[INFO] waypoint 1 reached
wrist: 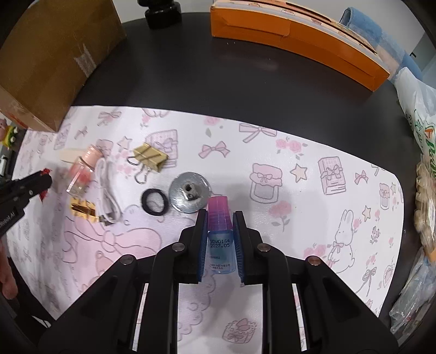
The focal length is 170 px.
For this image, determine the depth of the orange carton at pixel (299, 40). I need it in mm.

roughly 178 mm

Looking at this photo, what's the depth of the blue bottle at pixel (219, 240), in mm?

roughly 105 mm

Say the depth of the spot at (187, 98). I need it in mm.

roughly 176 mm

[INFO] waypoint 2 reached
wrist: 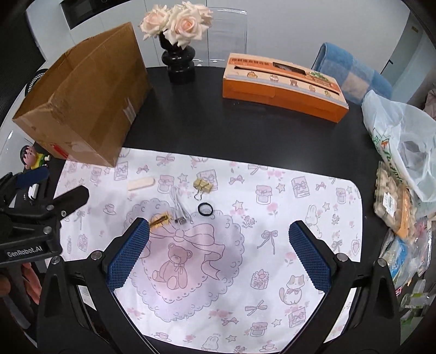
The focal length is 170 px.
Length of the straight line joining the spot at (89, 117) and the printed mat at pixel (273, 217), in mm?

roughly 369 mm

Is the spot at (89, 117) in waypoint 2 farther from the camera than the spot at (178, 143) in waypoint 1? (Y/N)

Y

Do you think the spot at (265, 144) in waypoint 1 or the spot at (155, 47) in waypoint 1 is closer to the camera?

the spot at (265, 144) in waypoint 1

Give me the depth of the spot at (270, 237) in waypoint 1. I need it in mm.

roughly 135 mm

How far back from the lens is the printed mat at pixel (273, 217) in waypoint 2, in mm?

roughly 281 mm

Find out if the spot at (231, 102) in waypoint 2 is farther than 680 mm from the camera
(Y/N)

N

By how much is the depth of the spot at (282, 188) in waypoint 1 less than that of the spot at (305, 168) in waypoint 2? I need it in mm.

171 mm

